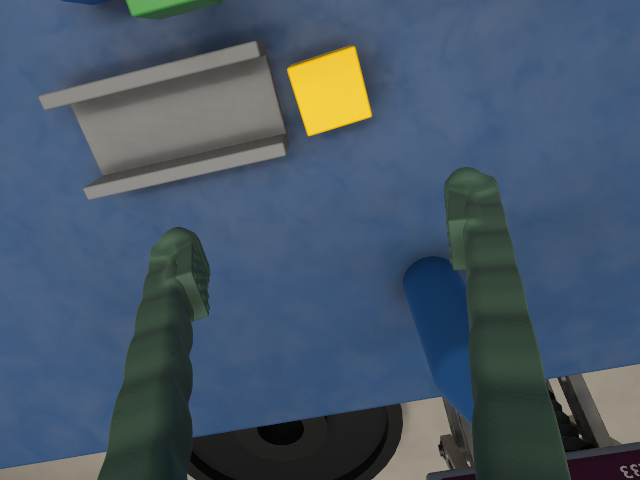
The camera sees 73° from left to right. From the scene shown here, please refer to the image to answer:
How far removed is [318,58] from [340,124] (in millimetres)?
53

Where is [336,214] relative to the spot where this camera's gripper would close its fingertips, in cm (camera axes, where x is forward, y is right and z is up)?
(25.7, 1.6, 2.0)

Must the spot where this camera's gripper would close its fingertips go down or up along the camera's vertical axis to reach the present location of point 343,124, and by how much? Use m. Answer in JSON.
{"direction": "up", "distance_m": 0.089}

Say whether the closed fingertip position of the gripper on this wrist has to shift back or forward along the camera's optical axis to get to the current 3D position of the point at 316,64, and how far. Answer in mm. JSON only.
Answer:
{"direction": "forward", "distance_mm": 159}

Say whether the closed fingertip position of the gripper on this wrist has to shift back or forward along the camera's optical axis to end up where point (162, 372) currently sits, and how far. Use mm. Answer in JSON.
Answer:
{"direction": "back", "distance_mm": 76}

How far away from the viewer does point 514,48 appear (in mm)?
364

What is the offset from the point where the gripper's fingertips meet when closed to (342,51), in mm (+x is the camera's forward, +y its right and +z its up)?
(156, 17, 139)

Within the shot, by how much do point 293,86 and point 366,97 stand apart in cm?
5.9

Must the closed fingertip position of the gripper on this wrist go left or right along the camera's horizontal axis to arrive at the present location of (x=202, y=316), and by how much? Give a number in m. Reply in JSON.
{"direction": "left", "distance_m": 0.040}

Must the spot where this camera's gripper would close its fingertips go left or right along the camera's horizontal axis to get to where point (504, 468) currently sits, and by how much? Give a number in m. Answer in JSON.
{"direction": "right", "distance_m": 0.025}

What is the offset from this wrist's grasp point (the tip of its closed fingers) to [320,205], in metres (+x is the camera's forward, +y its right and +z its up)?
(0.252, 0.000, 0.028)

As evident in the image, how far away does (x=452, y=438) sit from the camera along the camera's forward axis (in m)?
0.821

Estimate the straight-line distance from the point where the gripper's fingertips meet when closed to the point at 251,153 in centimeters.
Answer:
20.3

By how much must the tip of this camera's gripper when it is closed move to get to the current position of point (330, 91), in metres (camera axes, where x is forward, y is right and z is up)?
(0.168, 0.008, 0.112)

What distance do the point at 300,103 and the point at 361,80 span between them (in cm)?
5.1

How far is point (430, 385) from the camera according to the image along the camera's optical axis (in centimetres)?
52.8

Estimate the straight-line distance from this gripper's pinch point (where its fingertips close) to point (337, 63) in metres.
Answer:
0.206

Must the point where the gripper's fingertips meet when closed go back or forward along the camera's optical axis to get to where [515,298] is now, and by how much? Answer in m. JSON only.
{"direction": "back", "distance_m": 0.081}

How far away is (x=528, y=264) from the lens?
45.5cm

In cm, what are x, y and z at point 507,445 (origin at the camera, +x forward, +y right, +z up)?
(6.2, 2.7, -3.0)
